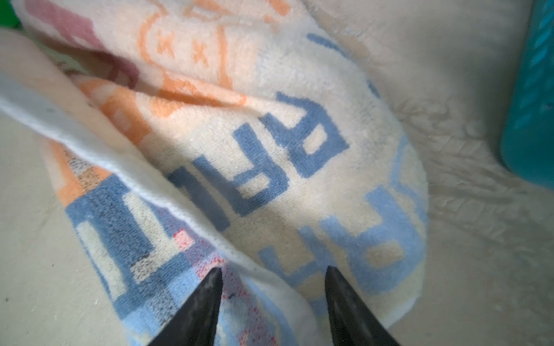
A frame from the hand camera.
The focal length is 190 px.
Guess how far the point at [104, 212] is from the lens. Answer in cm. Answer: It's roughly 10.1 cm from the lens.
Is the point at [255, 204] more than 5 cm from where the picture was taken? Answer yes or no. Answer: Yes
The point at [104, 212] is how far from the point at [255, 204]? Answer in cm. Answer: The distance is about 7.8 cm.
